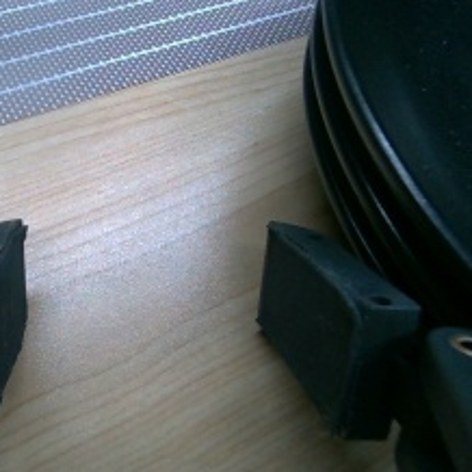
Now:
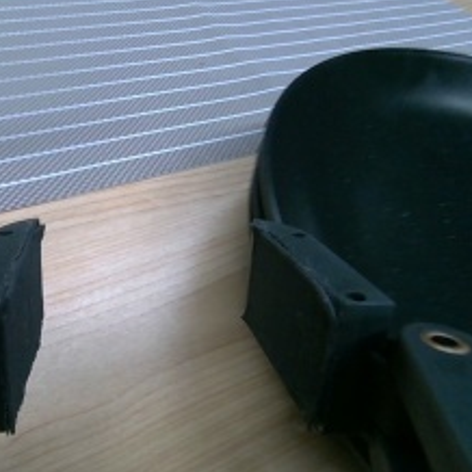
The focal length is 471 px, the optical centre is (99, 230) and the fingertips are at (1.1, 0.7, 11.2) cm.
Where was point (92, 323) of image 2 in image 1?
[101, 260]
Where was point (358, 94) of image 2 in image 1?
out of view
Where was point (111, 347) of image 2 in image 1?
[128, 289]
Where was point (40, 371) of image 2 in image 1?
[35, 326]
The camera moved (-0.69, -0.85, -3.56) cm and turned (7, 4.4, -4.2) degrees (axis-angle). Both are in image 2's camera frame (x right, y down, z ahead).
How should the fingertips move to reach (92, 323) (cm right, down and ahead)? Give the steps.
Same point in image 1: (101, 260)
Lens distortion: small
Corrected for the turn = (101, 260) rotated by (-7, -4.4, 4.2) degrees = (60, 317)
Disparity in x = 60 - 92 = -32 px
Pixels from centre = 60 - 99 = -39 px
Depth = (focal length * move right - pixels from centre * move ahead) / disparity = (471 * (-0.69) - (-39) * (-3.56)) / (-32) = (-324.99 - 138.84) / (-32) = -463.83 / (-32) = 14.5 cm
Right of the camera = (x - centre x) * depth / focal length = (92 - 99) * 14.5 / 471 = -0.2 cm
Down from the camera = (y - centre y) * depth / focal length = (323 - 230) * 14.5 / 471 = 2.9 cm
Offset = (right, down, depth) - fingertips = (-0.2, 2.9, 14.5) - (1.1, 0.7, 11.2) = (-1.3, 2.2, 3.3) cm
If I closed now, would that point be between the fingertips? no
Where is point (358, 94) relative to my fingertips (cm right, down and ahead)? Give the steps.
Same point in image 1: out of view, so can't triangulate
Depth by eye ≈ 18.6 cm
Right of the camera = (x - centre x) * depth / focal length = (358 - 99) * 18.6 / 471 = 10.2 cm
Down from the camera = (y - centre y) * depth / focal length = (94 - 230) * 18.6 / 471 = -5.4 cm
Offset = (right, down, depth) - fingertips = (10.2, -5.4, 18.6) - (1.1, 0.7, 11.2) = (9.1, -6.1, 7.4) cm
If I closed now, would that point be between the fingertips? no
